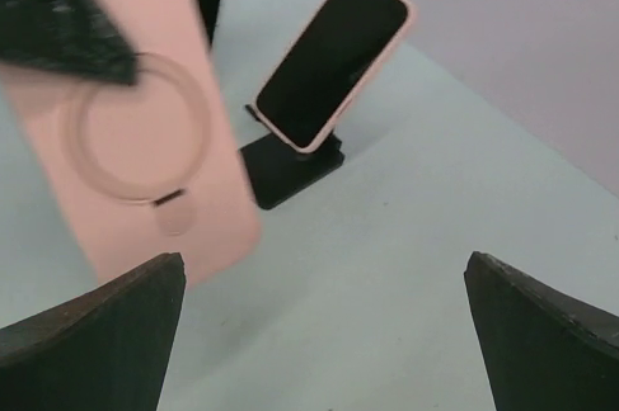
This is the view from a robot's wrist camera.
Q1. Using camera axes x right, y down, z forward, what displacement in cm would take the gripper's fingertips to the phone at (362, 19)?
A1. (3.0, -17.1, 25.5)

